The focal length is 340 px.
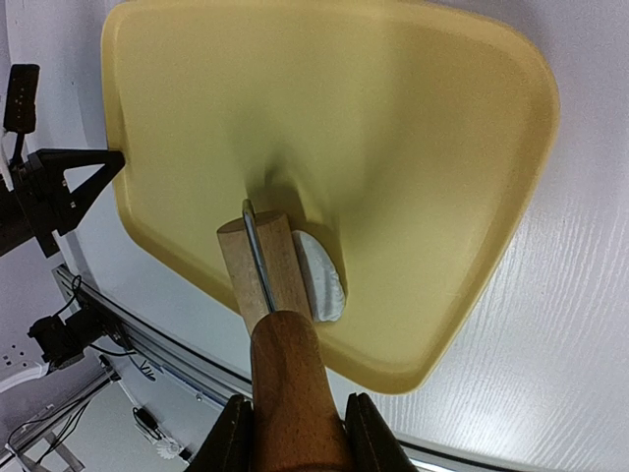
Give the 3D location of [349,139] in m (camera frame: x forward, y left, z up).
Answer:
(0.156, -0.020, 0.046)

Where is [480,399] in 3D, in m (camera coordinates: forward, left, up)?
(0.183, -0.112, -0.106)

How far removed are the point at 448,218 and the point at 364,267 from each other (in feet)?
0.188

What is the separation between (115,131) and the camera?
25.4cm

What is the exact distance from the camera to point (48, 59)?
28.6 centimetres

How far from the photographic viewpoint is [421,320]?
0.595 feet

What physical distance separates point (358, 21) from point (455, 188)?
0.280 feet

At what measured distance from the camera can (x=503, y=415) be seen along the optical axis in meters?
0.178

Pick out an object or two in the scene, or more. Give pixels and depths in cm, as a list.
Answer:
- dough (319, 275): 18.9 cm

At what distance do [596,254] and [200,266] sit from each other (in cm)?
27.3

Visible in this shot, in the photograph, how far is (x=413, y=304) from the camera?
18.0cm

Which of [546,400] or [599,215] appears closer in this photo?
[599,215]

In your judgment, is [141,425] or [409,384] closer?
[409,384]

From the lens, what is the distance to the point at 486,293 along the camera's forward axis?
0.501 feet

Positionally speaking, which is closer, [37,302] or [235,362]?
[235,362]

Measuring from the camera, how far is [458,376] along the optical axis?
0.606ft

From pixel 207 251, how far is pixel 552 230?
9.09 inches

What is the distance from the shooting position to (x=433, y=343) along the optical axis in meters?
0.183
